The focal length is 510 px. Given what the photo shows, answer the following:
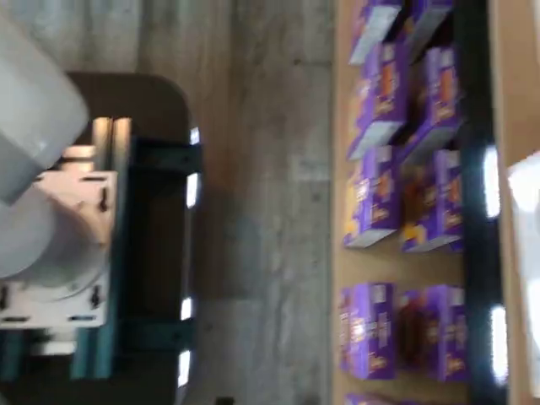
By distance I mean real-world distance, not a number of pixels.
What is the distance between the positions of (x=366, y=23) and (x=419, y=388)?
0.665 m

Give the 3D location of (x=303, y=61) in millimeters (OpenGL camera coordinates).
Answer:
(58, 336, -1138)

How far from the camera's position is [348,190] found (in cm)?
95.6

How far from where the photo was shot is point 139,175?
71.0 cm

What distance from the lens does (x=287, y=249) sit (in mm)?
1044

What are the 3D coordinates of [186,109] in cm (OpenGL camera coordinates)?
(-13.4, 15.0, -74.9)

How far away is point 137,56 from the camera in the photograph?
3.665 feet

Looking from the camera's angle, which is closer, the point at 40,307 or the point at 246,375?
the point at 40,307

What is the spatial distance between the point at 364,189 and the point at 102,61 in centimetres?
65.9

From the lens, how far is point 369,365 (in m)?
0.737

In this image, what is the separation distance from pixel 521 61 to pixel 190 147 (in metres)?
0.460

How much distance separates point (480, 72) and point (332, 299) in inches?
25.57

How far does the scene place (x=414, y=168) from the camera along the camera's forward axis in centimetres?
99.5

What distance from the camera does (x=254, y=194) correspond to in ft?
3.498

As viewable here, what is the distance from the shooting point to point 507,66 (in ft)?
1.141

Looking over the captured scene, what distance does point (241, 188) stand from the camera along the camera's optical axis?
3.503ft

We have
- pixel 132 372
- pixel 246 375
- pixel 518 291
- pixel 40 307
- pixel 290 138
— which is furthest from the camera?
pixel 290 138

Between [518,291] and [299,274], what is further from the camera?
[299,274]

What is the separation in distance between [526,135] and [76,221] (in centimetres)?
46.3

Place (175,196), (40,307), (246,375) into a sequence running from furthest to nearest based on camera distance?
1. (246,375)
2. (175,196)
3. (40,307)

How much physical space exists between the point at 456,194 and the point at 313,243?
13.38 inches

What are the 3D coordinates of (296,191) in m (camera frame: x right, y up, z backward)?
(0.041, 0.044, -1.073)

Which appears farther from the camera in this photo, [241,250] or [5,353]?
[241,250]
